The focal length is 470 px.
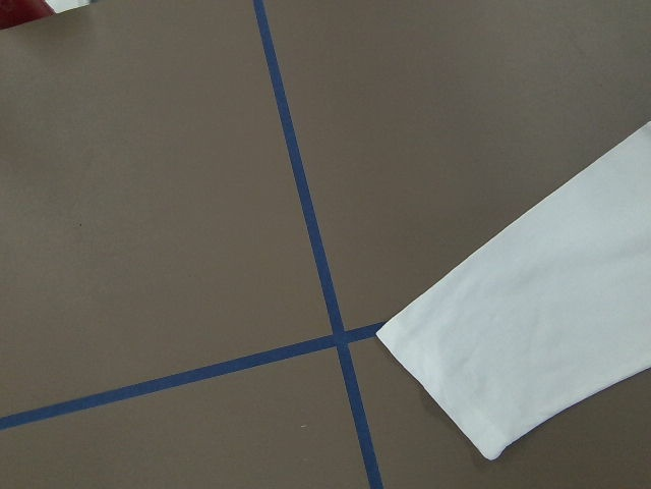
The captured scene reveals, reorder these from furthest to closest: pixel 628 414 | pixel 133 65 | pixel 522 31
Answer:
pixel 133 65 → pixel 522 31 → pixel 628 414

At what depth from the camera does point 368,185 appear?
1.383 feet

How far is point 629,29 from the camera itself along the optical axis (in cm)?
43.5

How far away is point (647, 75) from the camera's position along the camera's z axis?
423mm

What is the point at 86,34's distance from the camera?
0.487 metres

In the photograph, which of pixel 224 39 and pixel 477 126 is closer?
pixel 477 126

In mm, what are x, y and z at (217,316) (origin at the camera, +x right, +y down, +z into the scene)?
(-93, 59, 405)

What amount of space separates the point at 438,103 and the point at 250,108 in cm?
17.6

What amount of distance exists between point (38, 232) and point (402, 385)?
1.168 feet

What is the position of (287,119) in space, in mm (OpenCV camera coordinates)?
(-36, -120, 444)

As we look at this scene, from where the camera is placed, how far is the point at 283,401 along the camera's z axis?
15.14 inches

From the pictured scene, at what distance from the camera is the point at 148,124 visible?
455 millimetres

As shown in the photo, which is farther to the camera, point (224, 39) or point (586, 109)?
point (224, 39)

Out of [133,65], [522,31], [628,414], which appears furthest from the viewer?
[133,65]

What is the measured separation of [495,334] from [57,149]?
0.437 meters

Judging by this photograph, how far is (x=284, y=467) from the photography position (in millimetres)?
373

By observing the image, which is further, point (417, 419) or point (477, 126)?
point (477, 126)

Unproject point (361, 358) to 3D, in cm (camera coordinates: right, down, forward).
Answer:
(2.9, 9.1, 38.7)

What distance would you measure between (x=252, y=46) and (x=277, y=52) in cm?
2.6

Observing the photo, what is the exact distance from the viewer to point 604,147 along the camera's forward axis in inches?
16.17

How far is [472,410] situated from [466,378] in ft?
0.078

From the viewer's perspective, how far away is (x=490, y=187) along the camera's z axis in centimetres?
41.1

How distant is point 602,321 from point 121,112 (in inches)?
18.45
